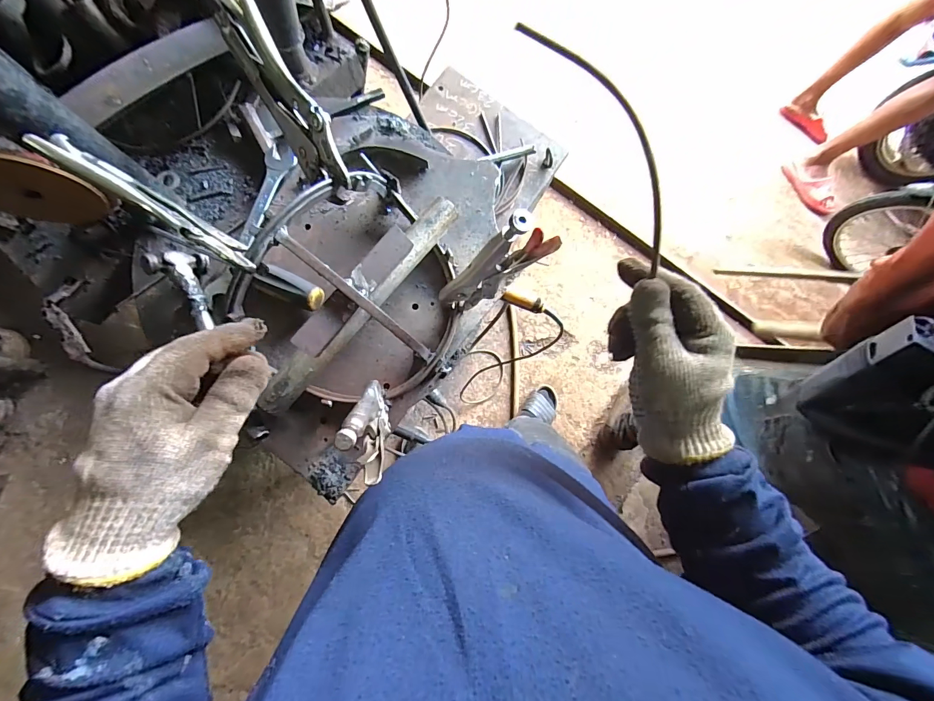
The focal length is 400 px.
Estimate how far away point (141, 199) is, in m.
0.319
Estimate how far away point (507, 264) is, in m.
0.353
